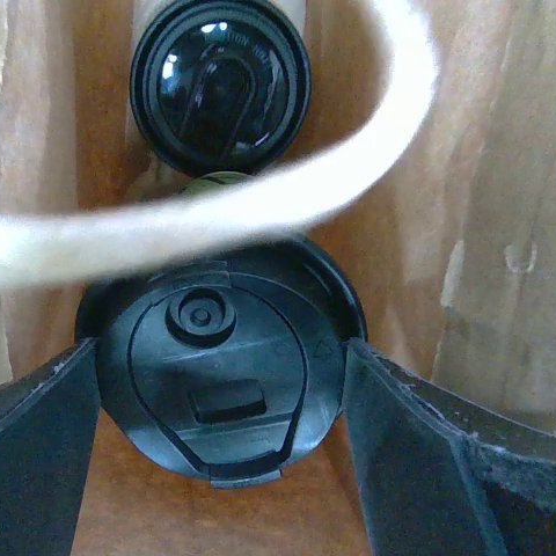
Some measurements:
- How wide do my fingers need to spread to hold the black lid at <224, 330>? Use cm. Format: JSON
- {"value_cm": 6.7}
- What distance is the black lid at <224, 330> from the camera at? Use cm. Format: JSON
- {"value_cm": 13.2}
